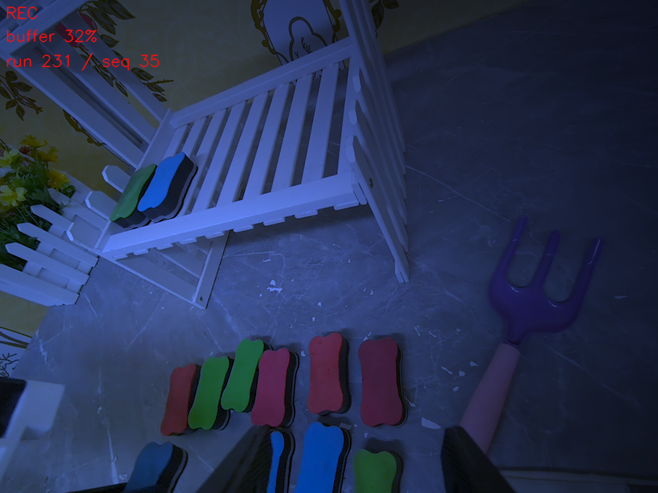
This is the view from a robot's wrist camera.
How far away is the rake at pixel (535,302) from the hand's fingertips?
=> 23.6 centimetres.
